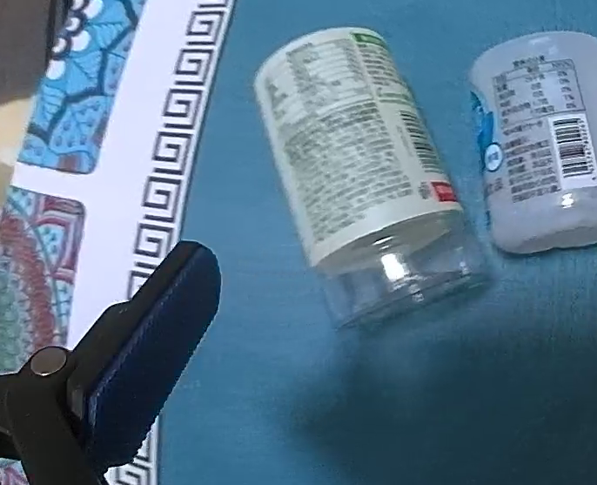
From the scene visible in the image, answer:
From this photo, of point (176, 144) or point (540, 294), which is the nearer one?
point (540, 294)

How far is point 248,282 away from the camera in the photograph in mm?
253

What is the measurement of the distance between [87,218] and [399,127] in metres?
0.187

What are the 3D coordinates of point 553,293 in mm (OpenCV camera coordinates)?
(106, 26, 212)

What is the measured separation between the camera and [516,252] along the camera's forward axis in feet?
0.668

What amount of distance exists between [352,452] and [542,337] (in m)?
0.097

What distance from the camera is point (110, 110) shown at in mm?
295

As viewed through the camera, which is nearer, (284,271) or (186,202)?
(284,271)

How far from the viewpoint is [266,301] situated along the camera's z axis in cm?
24.9

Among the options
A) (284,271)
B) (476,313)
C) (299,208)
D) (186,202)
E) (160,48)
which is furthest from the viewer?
(160,48)

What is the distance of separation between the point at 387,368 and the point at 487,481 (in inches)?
2.64

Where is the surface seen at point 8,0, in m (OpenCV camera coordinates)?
(-0.427, -0.287, 0.618)

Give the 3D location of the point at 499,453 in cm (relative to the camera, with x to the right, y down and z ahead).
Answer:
(7.8, 9.5, 20.8)

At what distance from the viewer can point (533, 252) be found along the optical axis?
207 mm

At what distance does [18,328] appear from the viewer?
28.6 centimetres

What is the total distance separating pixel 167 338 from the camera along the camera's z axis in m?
0.100

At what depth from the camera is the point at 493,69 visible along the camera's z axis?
0.185 meters

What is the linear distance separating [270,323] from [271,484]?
0.078 m

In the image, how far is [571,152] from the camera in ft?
0.532

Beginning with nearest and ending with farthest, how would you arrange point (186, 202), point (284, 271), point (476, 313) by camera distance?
point (476, 313) < point (284, 271) < point (186, 202)

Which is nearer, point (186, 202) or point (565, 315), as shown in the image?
point (565, 315)

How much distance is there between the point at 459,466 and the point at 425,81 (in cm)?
18.1

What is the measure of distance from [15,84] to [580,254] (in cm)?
62.3
